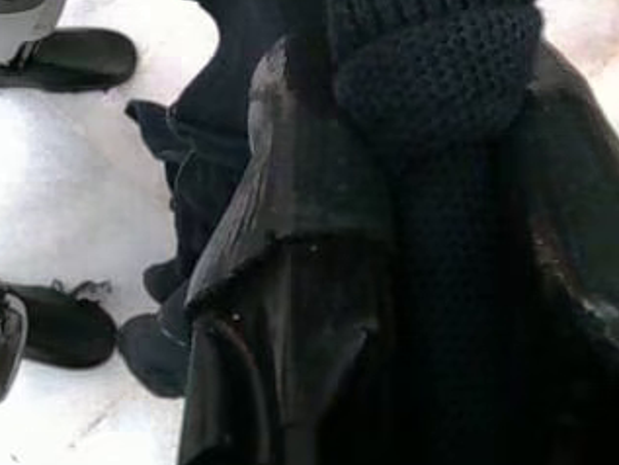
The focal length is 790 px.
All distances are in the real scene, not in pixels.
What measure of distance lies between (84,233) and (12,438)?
20.9 centimetres

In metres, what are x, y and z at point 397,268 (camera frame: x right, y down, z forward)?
(0.007, 0.003, 0.063)

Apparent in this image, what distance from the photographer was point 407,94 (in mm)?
63

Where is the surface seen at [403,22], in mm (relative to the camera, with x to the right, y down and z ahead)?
(8, -17, 63)

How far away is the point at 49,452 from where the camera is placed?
2.675 feet

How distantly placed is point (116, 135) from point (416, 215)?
81.8 centimetres

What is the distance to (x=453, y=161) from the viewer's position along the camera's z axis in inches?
2.56

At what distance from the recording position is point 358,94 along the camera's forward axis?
2.57 inches

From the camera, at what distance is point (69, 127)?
2.744 ft

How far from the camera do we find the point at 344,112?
0.068 metres

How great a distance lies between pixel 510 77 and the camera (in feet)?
0.210

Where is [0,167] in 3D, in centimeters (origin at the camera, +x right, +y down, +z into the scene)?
(-31.5, -6.8, 82.0)

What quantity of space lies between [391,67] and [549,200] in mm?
16

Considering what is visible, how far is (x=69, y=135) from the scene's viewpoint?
0.835 meters

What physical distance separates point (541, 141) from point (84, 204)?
804 mm

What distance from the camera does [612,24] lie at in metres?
0.934
